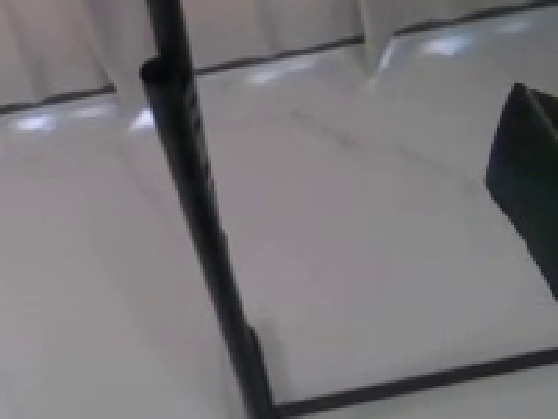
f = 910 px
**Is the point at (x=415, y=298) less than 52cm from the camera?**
no

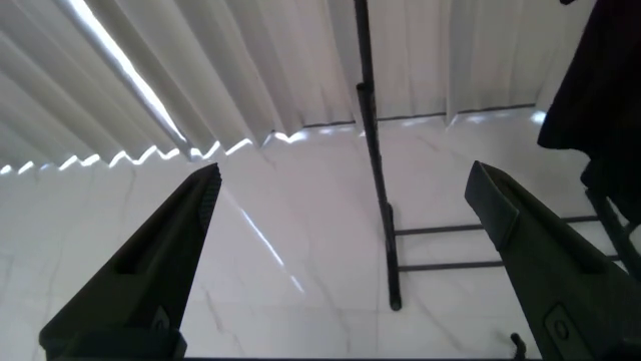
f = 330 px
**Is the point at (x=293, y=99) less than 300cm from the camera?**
yes

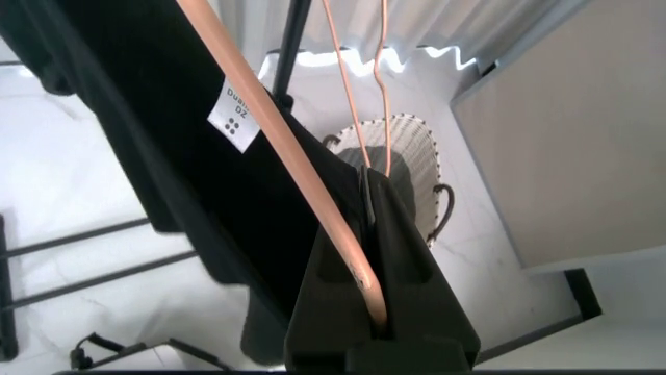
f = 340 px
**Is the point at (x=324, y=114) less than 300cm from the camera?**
yes

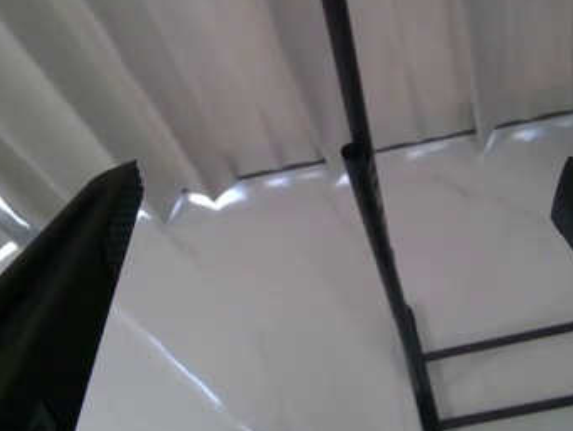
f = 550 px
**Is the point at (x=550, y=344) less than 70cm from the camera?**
no

